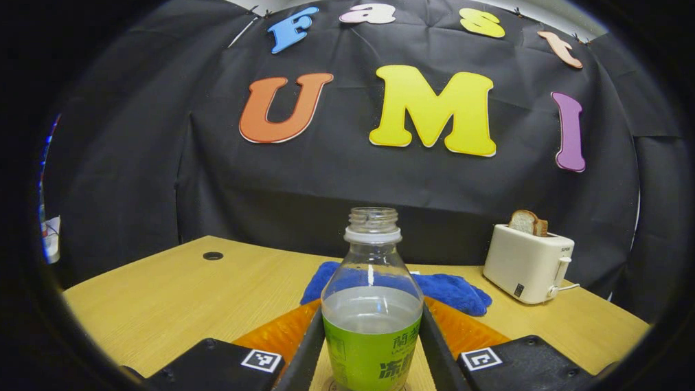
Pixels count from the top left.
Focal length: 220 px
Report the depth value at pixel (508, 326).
Estimated at 21.0 centimeters.
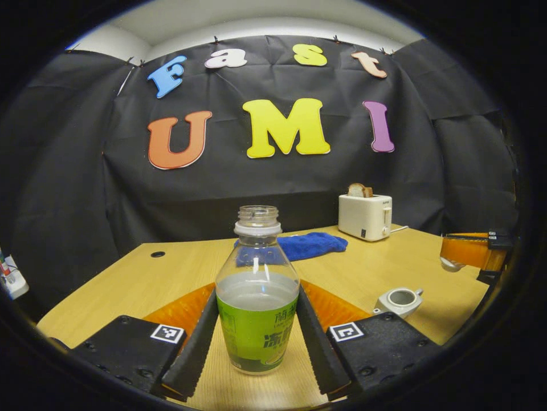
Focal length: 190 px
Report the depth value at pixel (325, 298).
Estimated at 10.8 centimeters.
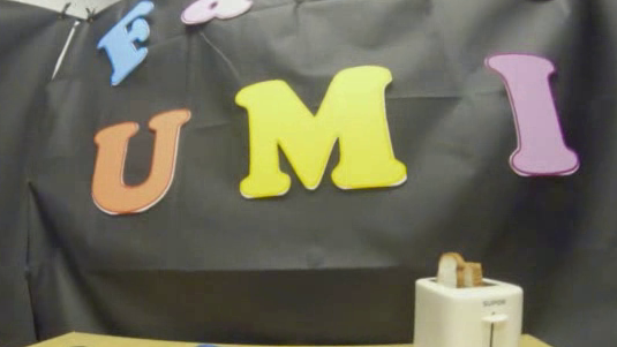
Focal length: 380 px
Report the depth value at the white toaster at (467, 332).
Estimated at 44.4 centimeters.
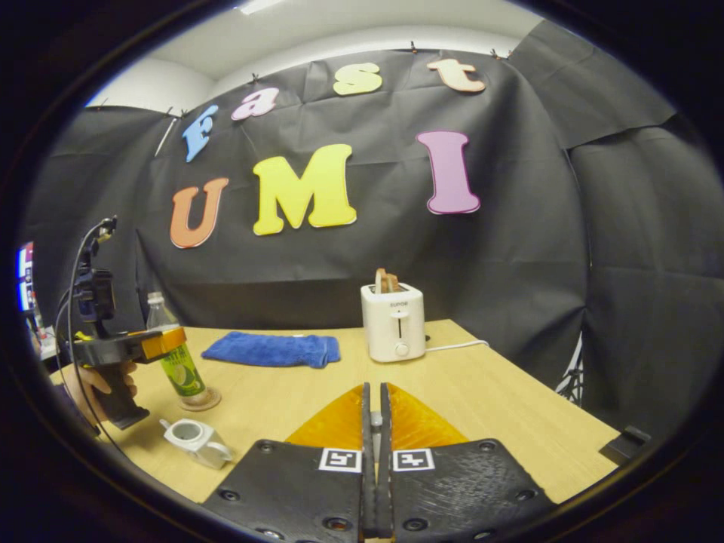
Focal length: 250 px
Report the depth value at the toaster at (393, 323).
Estimated at 49.0 centimeters.
